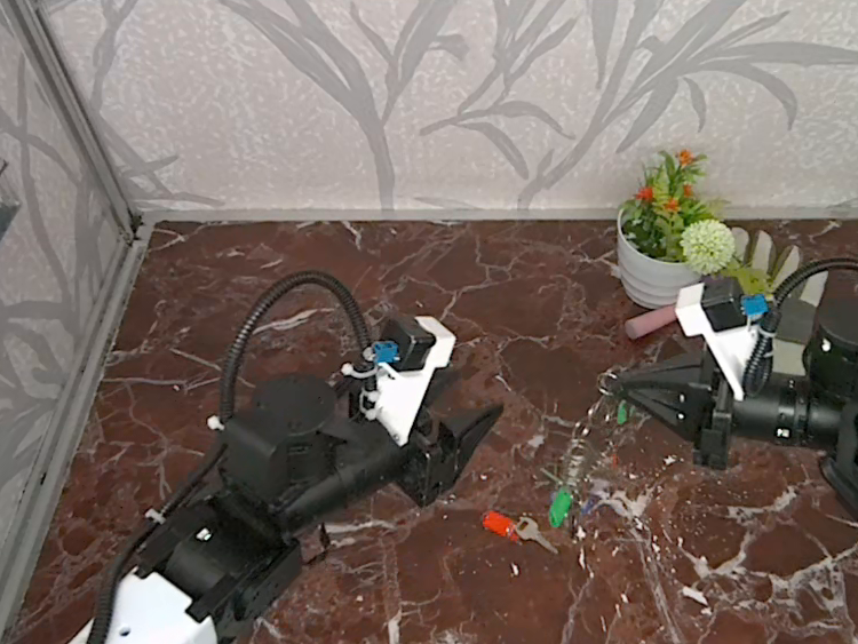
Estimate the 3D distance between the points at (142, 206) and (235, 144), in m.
0.196
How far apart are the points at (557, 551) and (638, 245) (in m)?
0.402
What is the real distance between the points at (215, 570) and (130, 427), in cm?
55.4
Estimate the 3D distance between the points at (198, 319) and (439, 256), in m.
0.337
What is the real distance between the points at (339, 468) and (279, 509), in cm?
6.5
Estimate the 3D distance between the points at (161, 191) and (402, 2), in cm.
48.9
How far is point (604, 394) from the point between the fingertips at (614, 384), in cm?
1.5
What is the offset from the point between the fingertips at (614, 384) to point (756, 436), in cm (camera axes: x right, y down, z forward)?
10.5, 3.5, -5.1
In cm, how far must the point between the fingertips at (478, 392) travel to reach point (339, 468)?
15.3
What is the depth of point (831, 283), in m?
1.153
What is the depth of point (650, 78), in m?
1.114
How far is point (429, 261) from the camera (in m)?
1.191
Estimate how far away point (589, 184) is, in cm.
124.7
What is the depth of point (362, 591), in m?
0.887
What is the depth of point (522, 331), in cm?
111.1
